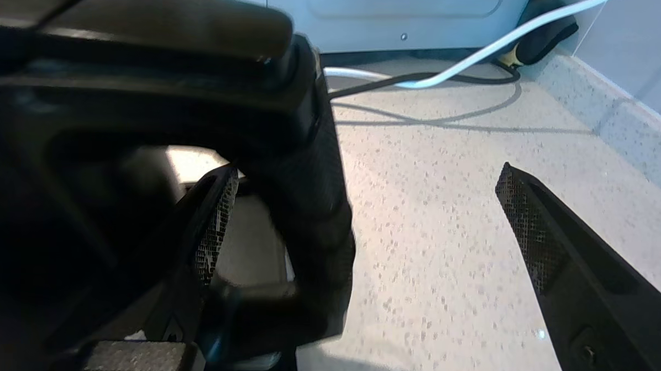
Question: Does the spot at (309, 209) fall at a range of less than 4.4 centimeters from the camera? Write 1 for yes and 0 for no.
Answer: 0

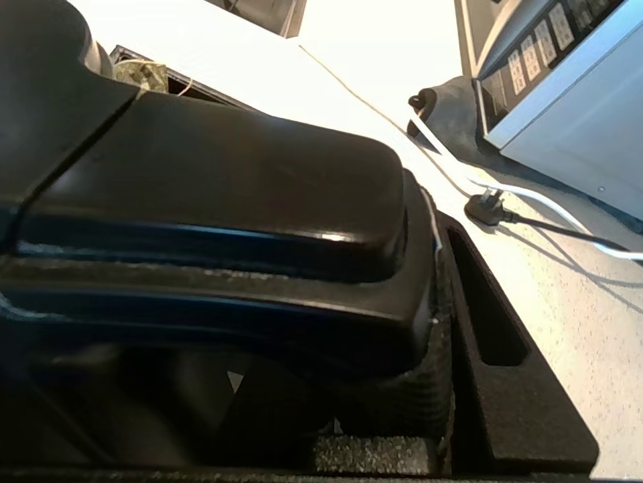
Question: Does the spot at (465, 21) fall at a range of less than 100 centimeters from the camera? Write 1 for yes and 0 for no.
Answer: 1

